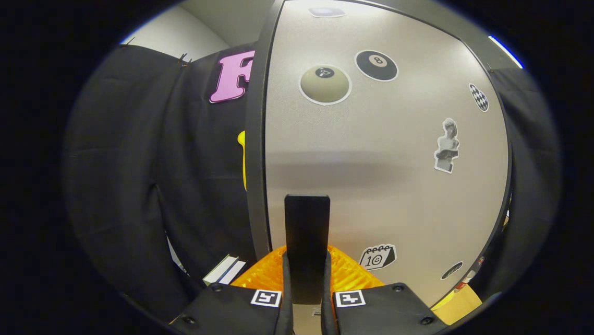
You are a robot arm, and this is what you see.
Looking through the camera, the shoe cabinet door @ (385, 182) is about 13.6 cm away.
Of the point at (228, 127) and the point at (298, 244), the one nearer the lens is the point at (298, 244).
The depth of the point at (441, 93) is 11.8 cm.
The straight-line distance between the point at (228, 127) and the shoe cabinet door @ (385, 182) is 64.5 cm.
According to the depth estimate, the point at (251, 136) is 14.5 cm from the camera.
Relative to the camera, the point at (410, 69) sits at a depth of 12.2 cm.
